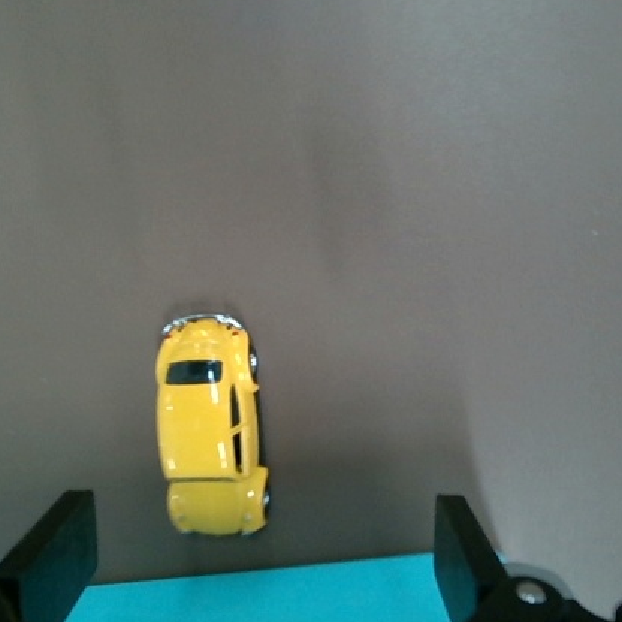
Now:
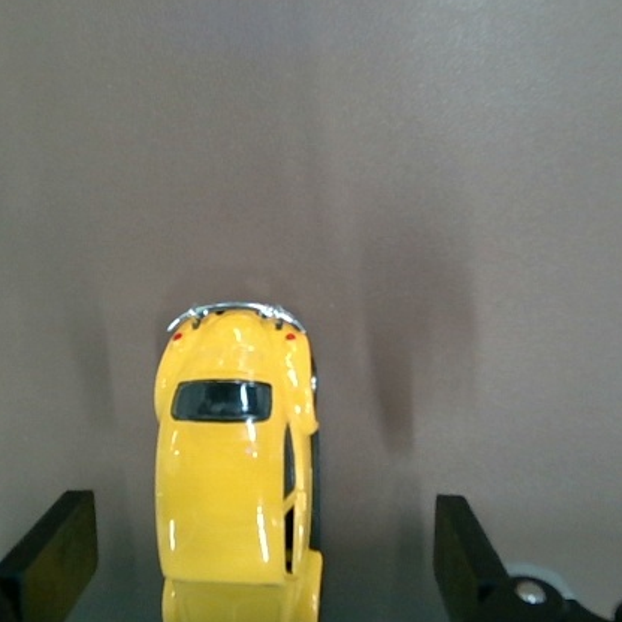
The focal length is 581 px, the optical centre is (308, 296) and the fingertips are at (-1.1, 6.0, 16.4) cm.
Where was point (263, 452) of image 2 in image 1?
[220, 402]
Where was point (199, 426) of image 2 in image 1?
[181, 388]
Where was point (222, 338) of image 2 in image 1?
[195, 336]
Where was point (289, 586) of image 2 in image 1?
[241, 482]
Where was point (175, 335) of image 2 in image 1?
[167, 336]
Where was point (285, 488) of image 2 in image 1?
[232, 421]
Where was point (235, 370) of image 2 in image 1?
[203, 354]
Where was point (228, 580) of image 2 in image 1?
[202, 473]
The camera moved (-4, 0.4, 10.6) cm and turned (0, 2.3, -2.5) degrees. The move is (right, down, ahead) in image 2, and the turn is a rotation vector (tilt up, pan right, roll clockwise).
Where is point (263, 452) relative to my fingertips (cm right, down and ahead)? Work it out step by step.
Match in image 1: (220, 402)
Lens distortion: small
With the camera's turn undone = (220, 402) rotated by (0, -2.3, 2.5) degrees = (191, 398)
Shift in x = 191 - 263 = -72 px
Pixels from centre = 191 - 308 = -117 px
Depth = (focal length * move right - pixels from centre * move ahead) / shift = (581 * (-4) - (-117) * 10.6) / (-72) = (-2324 - (-1240.2)) / (-72) = -1083.8 / (-72) = 15.1 cm
Right of the camera = (x - centre x) * depth / focal length = (263 - 308) * 15.1 / 581 = -1.2 cm
Down from the camera = (y - centre y) * depth / focal length = (452 - 296) * 15.1 / 581 = 4.1 cm
Offset = (right, down, depth) - fingertips = (-1.2, 4.1, 15.1) - (-1.1, 6.0, 16.4) = (-0.1, -1.9, -1.3) cm
If I closed now, would that point be between the fingertips? no
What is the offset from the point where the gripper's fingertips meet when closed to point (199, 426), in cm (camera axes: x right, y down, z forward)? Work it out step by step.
Match in image 1: (181, 388)
Lens distortion: small
With the camera's turn undone = (181, 388) rotated by (0, -2.3, 2.5) degrees = (152, 383)
Shift in x = 152 - 199 = -47 px
Pixels from centre = 152 - 308 = -156 px
Depth = (focal length * move right - pixels from centre * move ahead) / shift = (581 * (-4) - (-156) * 10.6) / (-47) = (-2324 - (-1653.6)) / (-47) = -670.4 / (-47) = 14.3 cm
Right of the camera = (x - centre x) * depth / focal length = (199 - 308) * 14.3 / 581 = -2.7 cm
Down from the camera = (y - centre y) * depth / focal length = (426 - 296) * 14.3 / 581 = 3.2 cm
Offset = (right, down, depth) - fingertips = (-2.7, 3.2, 14.3) - (-1.1, 6.0, 16.4) = (-1.6, -2.8, -2.1) cm
If I closed now, would that point be between the fingertips? no
